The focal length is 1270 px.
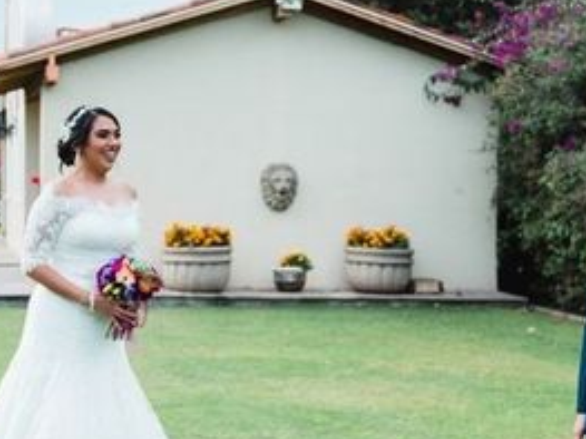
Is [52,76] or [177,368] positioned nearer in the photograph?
[177,368]

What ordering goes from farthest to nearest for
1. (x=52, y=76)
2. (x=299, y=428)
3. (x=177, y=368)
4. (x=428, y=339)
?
(x=52, y=76), (x=428, y=339), (x=177, y=368), (x=299, y=428)

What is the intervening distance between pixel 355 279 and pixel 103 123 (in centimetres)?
1194

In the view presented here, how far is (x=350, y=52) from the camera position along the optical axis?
18.0 meters

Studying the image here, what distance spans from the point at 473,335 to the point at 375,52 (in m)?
5.48

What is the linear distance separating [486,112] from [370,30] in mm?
2075

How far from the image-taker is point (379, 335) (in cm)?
1389

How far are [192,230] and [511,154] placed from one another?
4547 millimetres

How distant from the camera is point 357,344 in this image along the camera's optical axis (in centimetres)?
1314

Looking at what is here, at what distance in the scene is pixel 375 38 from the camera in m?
18.1

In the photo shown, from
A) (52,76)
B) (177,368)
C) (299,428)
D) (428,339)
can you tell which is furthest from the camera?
(52,76)

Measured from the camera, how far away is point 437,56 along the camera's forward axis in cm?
1827

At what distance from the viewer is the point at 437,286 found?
1777 cm

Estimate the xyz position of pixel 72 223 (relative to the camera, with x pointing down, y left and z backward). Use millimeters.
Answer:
(20, 994, -5716)

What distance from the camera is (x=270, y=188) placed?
1764 centimetres

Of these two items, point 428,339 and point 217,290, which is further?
point 217,290

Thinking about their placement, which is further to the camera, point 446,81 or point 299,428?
point 446,81

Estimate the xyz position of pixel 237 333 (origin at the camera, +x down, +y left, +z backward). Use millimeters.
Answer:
(1232, 604, -13763)

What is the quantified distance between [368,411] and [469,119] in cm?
947

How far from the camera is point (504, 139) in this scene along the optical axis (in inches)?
691

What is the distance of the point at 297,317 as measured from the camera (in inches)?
603

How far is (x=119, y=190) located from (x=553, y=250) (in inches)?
456

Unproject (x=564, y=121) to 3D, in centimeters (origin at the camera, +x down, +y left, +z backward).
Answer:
(-124, -345, -1610)
